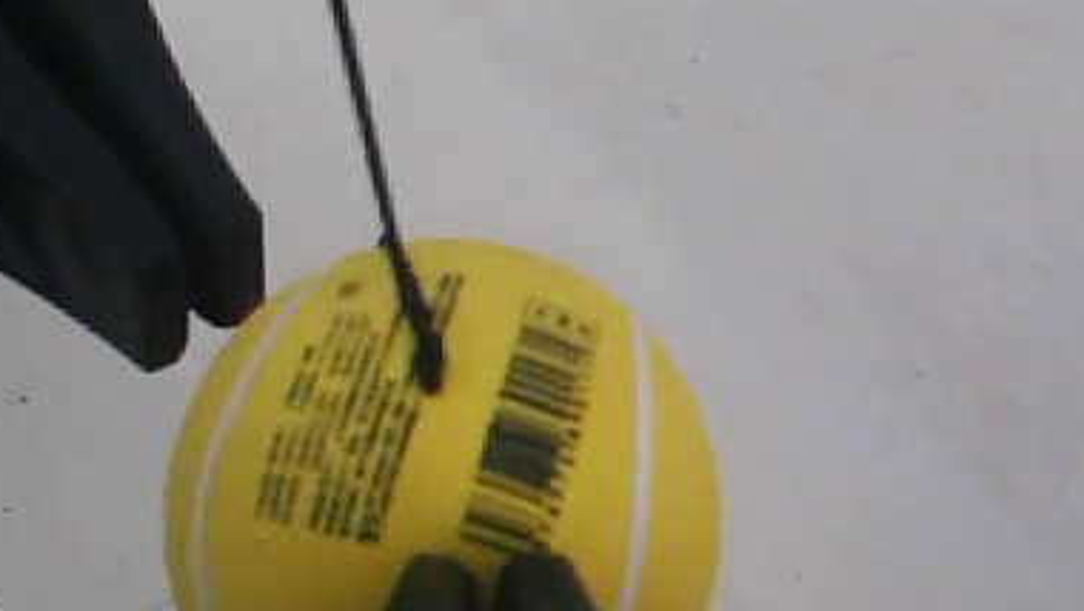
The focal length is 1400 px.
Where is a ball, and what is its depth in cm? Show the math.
Pixel: (323, 472)
Edges: (166, 524), (707, 441)
Apparent span = √((707 − 166)² + (524 − 441)²) = 547 px
Actual span ≈ 4.9 cm
Distance = focal length × actual span / apparent span = 1400 × 4.9 / 547 = 12.5 cm
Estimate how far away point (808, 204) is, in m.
0.350
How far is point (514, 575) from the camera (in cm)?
11.0
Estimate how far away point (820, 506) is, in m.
0.281
